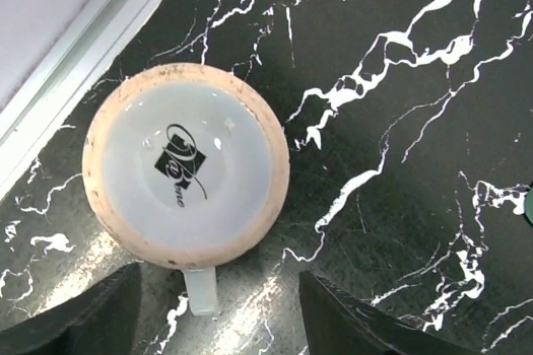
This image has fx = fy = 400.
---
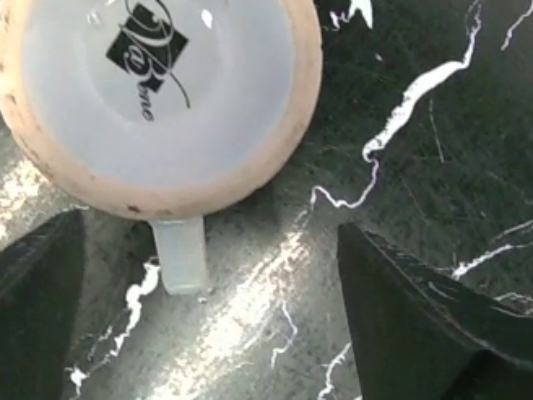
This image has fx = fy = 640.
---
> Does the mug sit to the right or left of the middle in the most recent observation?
left
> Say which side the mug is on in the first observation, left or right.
left
